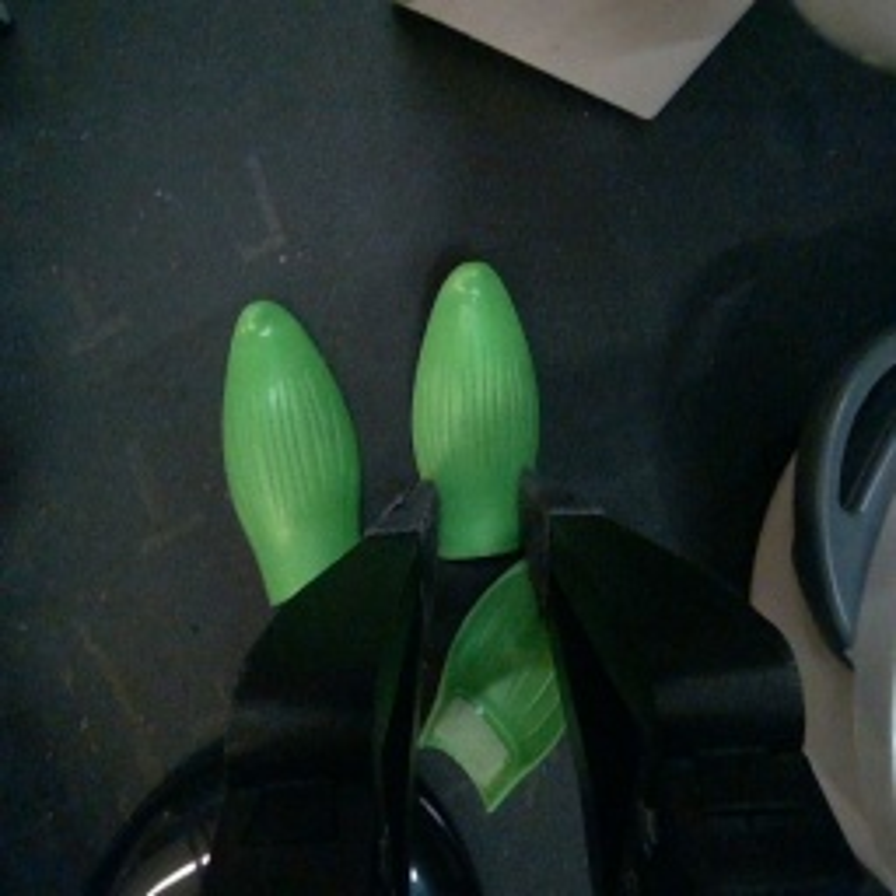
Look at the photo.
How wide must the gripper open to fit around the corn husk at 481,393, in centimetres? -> 3.0 cm
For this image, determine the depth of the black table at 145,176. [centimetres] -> 13.8 cm
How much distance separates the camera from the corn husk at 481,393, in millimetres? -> 131 mm
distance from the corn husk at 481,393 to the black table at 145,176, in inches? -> 3.7 in
